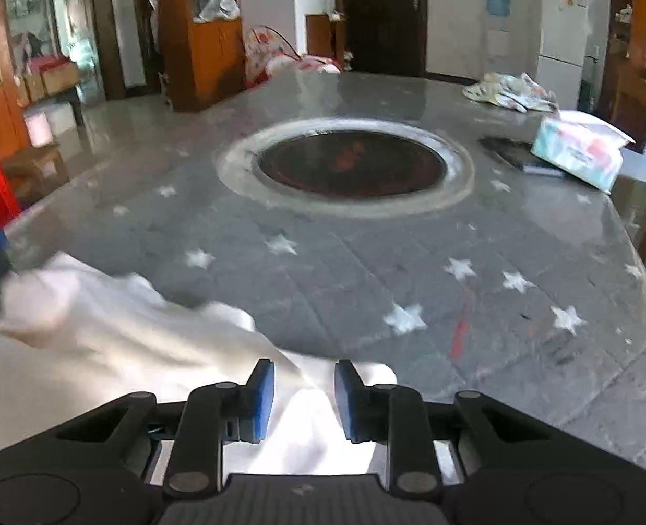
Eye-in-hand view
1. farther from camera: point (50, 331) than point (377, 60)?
Nope.
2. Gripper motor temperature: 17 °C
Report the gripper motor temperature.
The gripper motor temperature is 17 °C.
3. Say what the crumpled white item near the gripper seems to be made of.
It seems to be made of fabric.
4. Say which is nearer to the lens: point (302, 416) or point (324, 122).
point (302, 416)
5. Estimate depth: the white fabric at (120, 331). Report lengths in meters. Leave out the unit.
0.187
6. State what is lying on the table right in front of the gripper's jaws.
A white cloth is lying on the table in front of the jaws.
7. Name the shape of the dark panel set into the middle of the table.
The dark panel is round.
